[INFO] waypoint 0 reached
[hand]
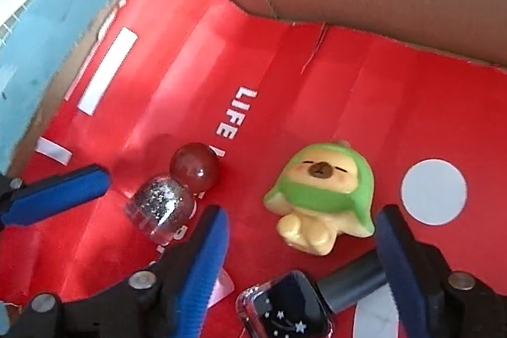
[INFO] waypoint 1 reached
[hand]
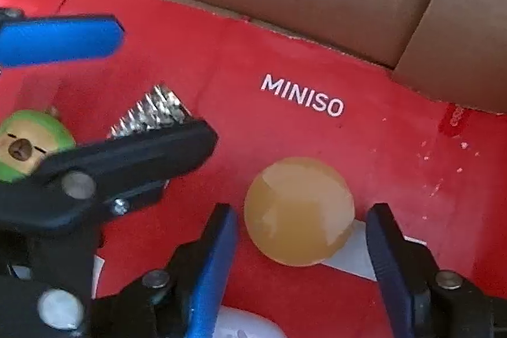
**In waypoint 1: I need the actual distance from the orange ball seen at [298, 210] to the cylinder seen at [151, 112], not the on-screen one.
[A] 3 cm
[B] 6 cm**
[B]

